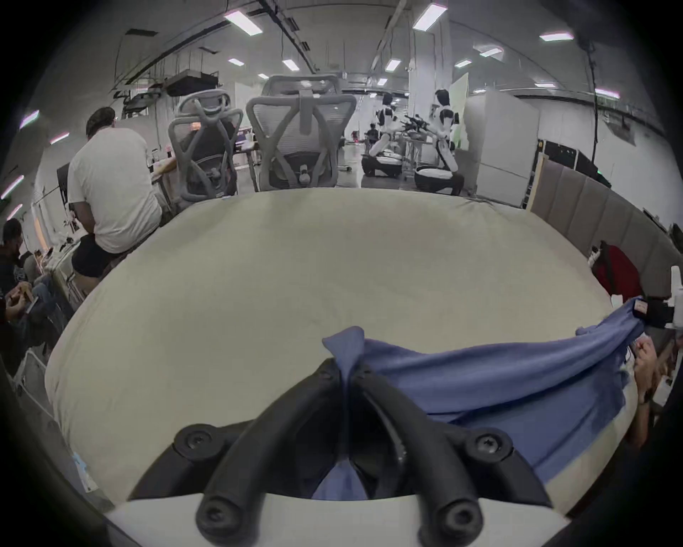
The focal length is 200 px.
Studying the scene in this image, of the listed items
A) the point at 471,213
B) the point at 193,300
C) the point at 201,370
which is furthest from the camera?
the point at 471,213

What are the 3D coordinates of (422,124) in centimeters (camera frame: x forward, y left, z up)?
(199.3, -101.7, 190.1)

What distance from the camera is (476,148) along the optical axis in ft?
7.223

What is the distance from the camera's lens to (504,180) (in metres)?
2.175

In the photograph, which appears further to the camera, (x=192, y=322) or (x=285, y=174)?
(x=285, y=174)

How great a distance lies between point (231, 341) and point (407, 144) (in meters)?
3.927

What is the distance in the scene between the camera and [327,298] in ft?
1.100

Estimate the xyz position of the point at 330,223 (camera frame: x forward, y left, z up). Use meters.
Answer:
(0.572, 0.033, 0.147)

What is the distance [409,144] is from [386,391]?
3.940m

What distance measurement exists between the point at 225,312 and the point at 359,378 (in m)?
0.304

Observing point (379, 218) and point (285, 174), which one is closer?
point (379, 218)

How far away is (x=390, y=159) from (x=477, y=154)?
57.79 inches

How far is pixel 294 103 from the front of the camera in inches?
25.12

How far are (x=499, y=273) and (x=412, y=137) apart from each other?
3402 millimetres

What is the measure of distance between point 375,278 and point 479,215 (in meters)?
0.626

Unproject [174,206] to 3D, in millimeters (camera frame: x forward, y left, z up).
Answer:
(1028, 1147, 465)

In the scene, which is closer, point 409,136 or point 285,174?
point 285,174

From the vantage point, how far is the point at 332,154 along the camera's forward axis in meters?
0.995

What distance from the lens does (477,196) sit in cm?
249.2

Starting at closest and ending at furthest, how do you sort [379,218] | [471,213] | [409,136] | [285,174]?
1. [379,218]
2. [471,213]
3. [285,174]
4. [409,136]

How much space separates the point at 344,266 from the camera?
1.328 ft

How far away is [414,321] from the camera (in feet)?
0.961

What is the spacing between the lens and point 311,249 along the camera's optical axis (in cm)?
45.7
